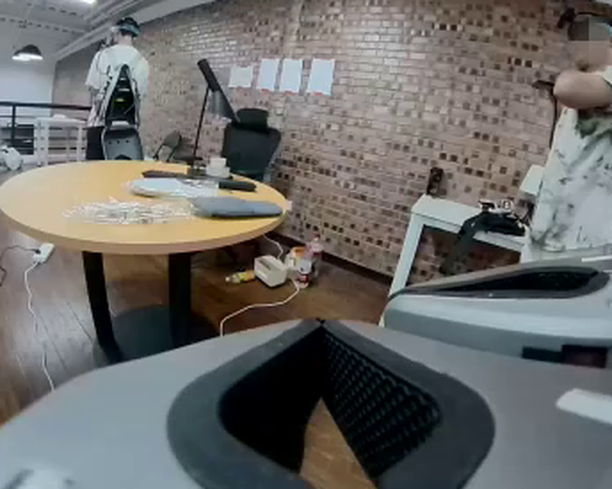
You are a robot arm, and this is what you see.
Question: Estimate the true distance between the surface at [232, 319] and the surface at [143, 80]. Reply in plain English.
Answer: roughly 1.93 m

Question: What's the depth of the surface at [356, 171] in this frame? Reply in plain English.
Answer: 1.99 m.

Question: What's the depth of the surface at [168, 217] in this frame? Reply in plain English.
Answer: Approximately 0.64 m.

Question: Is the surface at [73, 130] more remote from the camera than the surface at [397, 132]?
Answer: yes

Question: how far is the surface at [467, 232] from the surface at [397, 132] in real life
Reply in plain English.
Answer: I get 0.97 m.

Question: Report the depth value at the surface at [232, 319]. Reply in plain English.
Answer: Estimated at 1.49 m.

